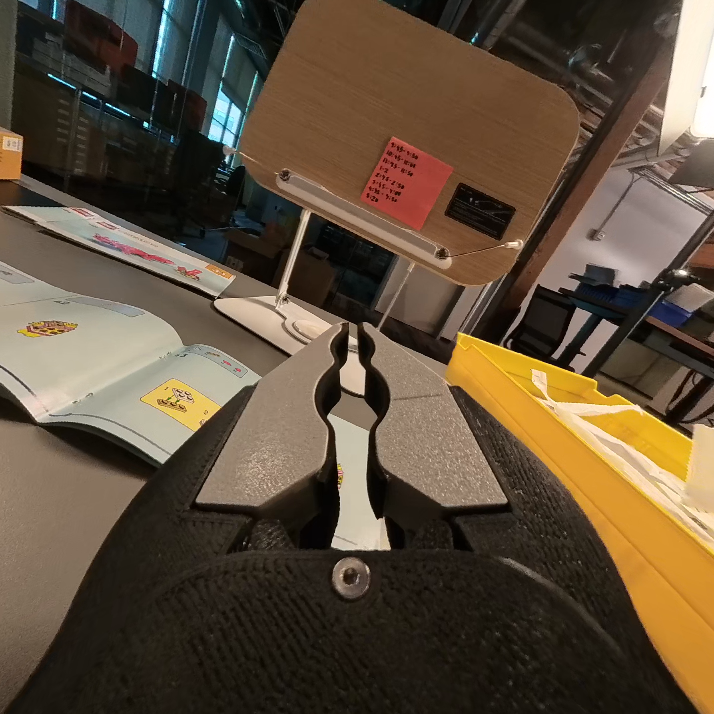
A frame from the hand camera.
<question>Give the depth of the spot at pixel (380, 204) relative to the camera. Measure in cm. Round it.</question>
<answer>~36cm</answer>
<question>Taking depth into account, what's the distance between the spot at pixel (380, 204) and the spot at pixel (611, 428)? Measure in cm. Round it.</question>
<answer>~36cm</answer>
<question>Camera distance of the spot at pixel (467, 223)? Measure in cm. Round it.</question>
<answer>~36cm</answer>
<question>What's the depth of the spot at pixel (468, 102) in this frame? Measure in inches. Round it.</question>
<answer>~14in</answer>
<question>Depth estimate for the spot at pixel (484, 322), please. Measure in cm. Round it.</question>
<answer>~285cm</answer>
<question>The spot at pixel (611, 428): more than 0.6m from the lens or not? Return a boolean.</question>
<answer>false</answer>
